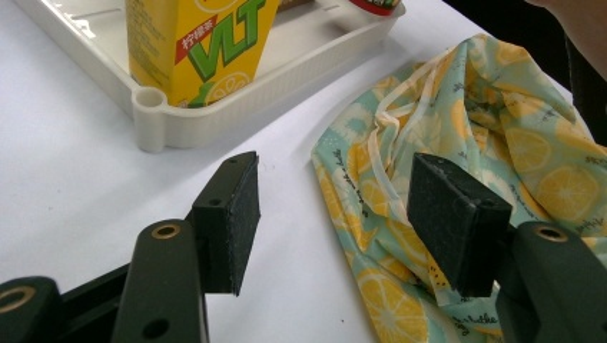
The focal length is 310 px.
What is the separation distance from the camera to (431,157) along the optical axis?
3.97 inches

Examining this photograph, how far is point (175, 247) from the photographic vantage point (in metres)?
0.063

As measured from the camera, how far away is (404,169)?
19.7 cm

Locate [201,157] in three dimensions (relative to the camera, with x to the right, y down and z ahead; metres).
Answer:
(-0.063, -0.008, 0.192)

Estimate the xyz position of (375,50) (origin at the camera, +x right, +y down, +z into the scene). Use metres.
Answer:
(0.080, -0.135, 0.345)

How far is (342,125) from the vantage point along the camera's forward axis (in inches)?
8.76

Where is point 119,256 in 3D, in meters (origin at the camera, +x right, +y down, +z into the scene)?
(-0.088, 0.040, 0.147)

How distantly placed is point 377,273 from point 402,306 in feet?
0.067

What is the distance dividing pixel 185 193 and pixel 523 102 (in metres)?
0.305

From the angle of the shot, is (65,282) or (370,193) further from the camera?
(370,193)

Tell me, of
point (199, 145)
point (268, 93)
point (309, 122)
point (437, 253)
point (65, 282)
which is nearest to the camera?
point (437, 253)

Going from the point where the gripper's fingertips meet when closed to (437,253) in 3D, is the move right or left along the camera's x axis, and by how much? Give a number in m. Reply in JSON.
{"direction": "right", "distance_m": 0.029}

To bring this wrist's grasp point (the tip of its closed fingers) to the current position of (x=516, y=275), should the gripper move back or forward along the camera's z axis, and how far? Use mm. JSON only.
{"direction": "back", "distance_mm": 43}

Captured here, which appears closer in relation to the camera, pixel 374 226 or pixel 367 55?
pixel 374 226

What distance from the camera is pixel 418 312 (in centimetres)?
16.1

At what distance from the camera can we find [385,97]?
0.858ft

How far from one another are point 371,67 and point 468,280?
0.918 ft

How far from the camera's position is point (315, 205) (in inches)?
8.00

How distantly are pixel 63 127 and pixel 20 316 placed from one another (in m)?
0.158

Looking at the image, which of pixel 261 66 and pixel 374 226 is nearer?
pixel 374 226

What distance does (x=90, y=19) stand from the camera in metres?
0.218

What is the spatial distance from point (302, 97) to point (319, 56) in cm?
3.5

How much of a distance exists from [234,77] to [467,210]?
0.522 ft

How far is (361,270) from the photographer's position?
0.172 m

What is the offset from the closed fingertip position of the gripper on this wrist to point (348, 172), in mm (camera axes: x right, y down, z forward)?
(19, -2, 86)

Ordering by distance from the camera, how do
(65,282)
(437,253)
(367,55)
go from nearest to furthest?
1. (437,253)
2. (65,282)
3. (367,55)

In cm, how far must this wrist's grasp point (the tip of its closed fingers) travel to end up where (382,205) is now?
7.9
